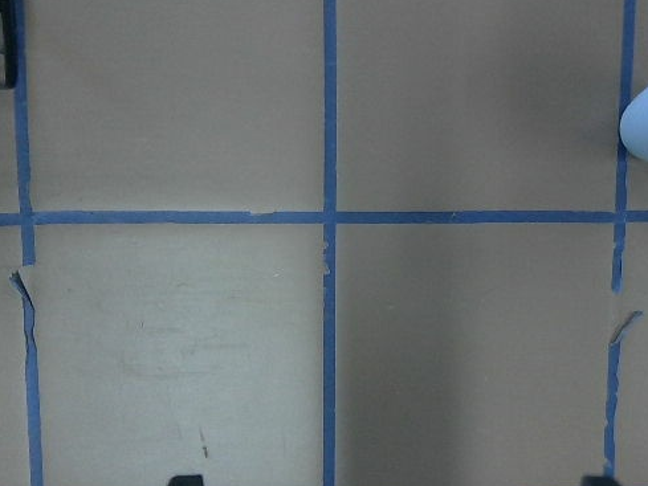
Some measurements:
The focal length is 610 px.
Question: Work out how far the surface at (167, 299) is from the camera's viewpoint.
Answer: 50.0 cm

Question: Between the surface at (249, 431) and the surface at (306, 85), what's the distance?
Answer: 28.6 cm

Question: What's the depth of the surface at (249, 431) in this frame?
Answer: 50.6 cm

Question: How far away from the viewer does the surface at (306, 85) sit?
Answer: 49.2 cm

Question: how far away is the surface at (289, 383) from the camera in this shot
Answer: 50.5 cm

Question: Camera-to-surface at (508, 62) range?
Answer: 49.3 cm

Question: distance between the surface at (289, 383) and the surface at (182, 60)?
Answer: 27.3 cm

